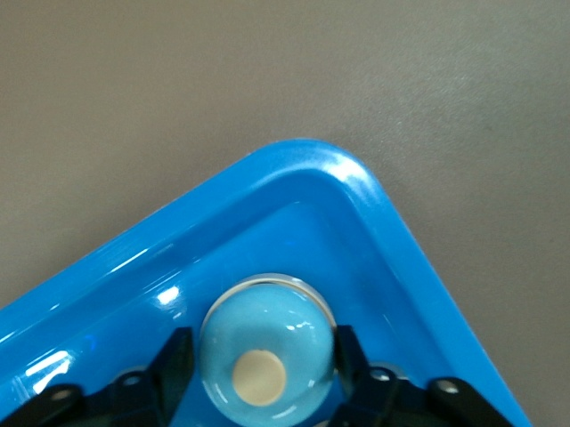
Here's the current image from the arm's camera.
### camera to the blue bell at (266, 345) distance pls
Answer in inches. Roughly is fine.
From where the picture was taken, the blue bell at (266, 345) is about 5 inches away.

